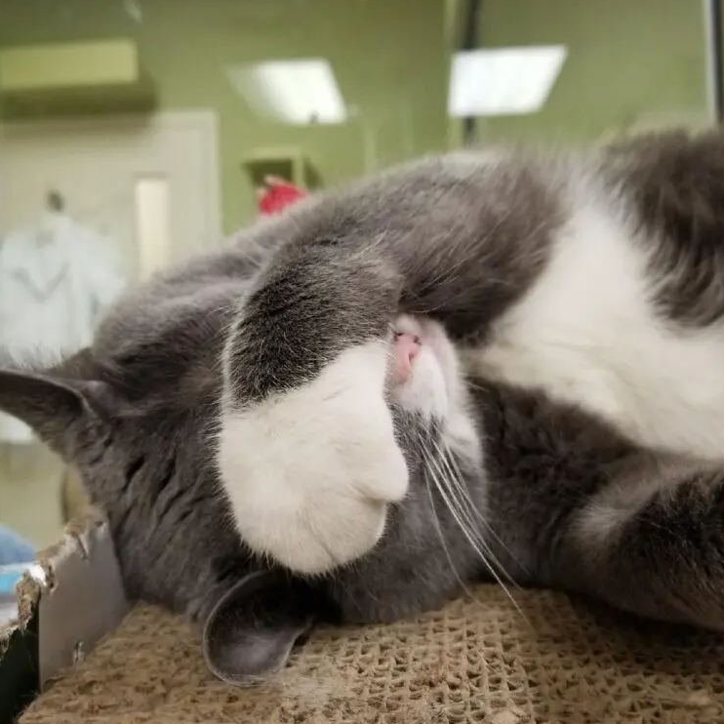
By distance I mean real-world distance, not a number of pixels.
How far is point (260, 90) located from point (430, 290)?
9.11ft

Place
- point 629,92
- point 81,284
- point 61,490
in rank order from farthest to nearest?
point 81,284, point 629,92, point 61,490

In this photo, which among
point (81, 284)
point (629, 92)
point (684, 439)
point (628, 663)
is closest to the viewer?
point (628, 663)

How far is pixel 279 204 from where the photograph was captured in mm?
1791

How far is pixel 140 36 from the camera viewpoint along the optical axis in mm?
3340

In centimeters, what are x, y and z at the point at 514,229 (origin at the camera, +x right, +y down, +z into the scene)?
(19, -17, 99)

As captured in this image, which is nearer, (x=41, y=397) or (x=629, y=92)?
(x=41, y=397)

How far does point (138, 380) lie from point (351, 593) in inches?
14.3

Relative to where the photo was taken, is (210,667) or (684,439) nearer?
(210,667)

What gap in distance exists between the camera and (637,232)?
1045 millimetres

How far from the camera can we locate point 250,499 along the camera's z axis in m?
0.71

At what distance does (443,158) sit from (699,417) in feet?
1.59

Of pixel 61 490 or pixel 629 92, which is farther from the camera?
pixel 629 92

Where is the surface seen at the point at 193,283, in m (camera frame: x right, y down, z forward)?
(-0.22, -0.10, 1.05)

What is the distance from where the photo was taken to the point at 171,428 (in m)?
0.94

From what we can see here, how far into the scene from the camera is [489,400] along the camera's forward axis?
3.23 ft

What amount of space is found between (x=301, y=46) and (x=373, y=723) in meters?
3.19

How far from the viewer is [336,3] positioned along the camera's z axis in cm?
336

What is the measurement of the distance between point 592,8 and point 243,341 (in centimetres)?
205

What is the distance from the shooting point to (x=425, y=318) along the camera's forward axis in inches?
37.2

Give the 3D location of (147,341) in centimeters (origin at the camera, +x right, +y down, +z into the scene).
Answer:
(-26, -3, 96)

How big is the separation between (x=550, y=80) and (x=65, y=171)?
2.11 metres

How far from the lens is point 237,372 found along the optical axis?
768mm
